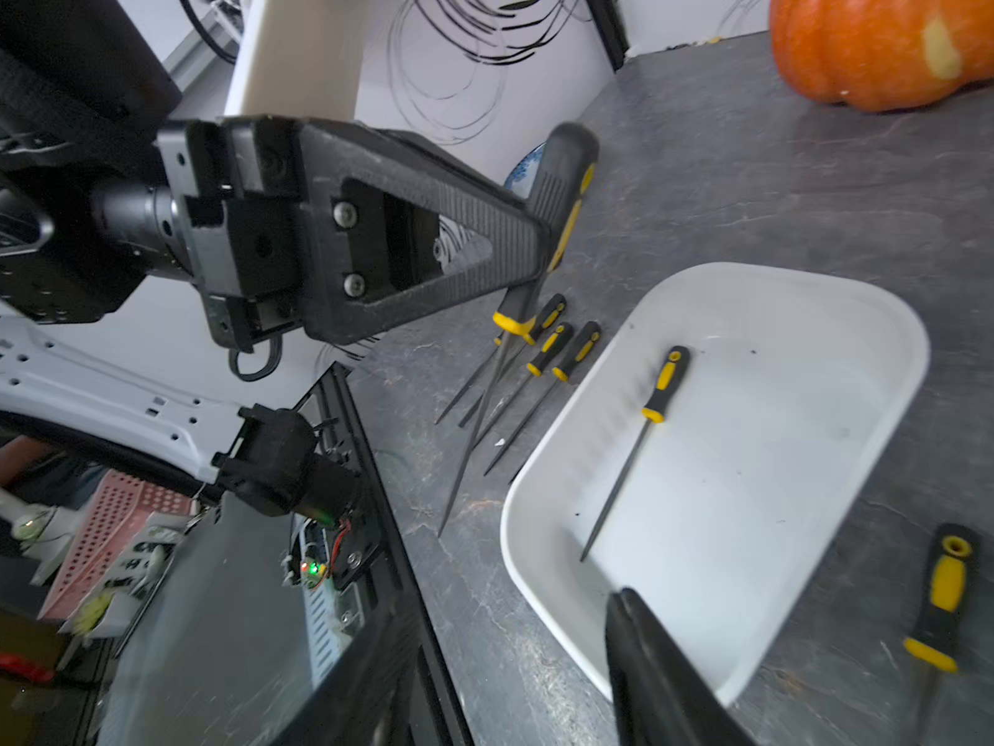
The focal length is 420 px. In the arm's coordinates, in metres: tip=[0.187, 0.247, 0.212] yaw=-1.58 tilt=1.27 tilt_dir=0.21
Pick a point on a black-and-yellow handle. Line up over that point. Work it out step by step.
Black-and-yellow handle: pixel (930, 643)
Spot straight below the gripper: (730, 707)
Gap right in the image: about 0.092 m
Gap up in the image: about 0.017 m
Image right, in the arm's axes = (cos(yaw), sin(yaw)) = (cos(-1.58), sin(-1.58)) = (-0.009, -1.000)
Image up, in the arm's axes = (-sin(yaw), cos(yaw)) = (1.000, -0.009)
Move = gap right * image right + gap up * image up = 0.092 * (-0.009, -1.000) + 0.017 * (1.000, -0.009) = (0.016, -0.092) m
New position = tip + move = (0.187, 0.247) + (0.016, -0.092) = (0.203, 0.155) m
Distance to move = sqrt(0.016^2 + (-0.092)^2) = 0.093 m
Lined up to begin with (within 0.02 m)? 0.093 >= 0.02, so no
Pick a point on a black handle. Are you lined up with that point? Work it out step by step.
Black handle: pixel (678, 359)
Spot straight below the gripper: (730, 707)
Gap right in the image: about 0.031 m (measured in the arm's xy plane; from this camera angle, the point appears left of the landing spot)
Gap up in the image: about 0.199 m
Image right, in the arm's axes = (cos(yaw), sin(yaw)) = (cos(-1.58), sin(-1.58)) = (-0.009, -1.000)
Image up, in the arm's axes = (-sin(yaw), cos(yaw)) = (1.000, -0.009)
Move = gap right * image right + gap up * image up = 0.031 * (-0.009, -1.000) + 0.199 * (1.000, -0.009) = (0.199, -0.033) m
New position = tip + move = (0.187, 0.247) + (0.199, -0.033) = (0.386, 0.214) m
Distance to move = sqrt(0.199^2 + (-0.033)^2) = 0.202 m
Lined up (within 0.02 m)? 0.202 >= 0.02, so no
